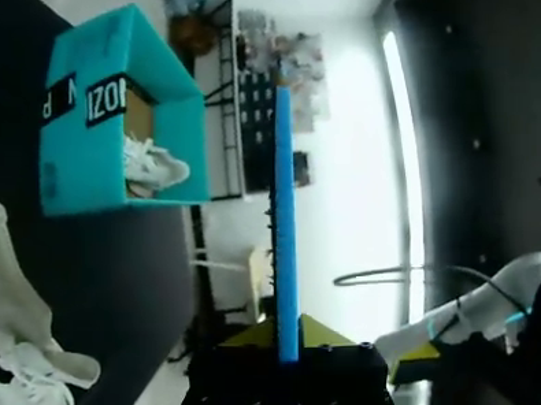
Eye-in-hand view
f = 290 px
> Which has the lower depth value, pixel [163, 125] or pixel [441, 226]? Tell me briefly.
Comparing how far pixel [163, 125] and pixel [441, 226] are from the camera, the nearer is pixel [163, 125].
> How far apart are pixel [386, 304] and pixel [163, 125] in real space, point to point (centimetres)? A rough figure will do. Tell me briefly.
A string stretched from pixel [386, 304] to pixel [163, 125] would measure 326 cm.
> How far do you reckon pixel [441, 226] is from pixel [485, 253] (centimetres)? A rough figure will do. Tell me briefly.
The distance separating pixel [441, 226] and pixel [485, 253] is roughly 63 cm.
> Give me the difference in range between pixel [386, 304] and pixel [529, 136], the first being farther. (in centimetres) A rough figure will do. Tell me briefly.
Relative to pixel [529, 136], pixel [386, 304] is further back by 138 cm.
> Can you tell how far pixel [149, 47] is from the camera (centimetres)? A rough figure will do. Tell me briefly.
Relative to the camera, pixel [149, 47] sits at a depth of 43 cm.
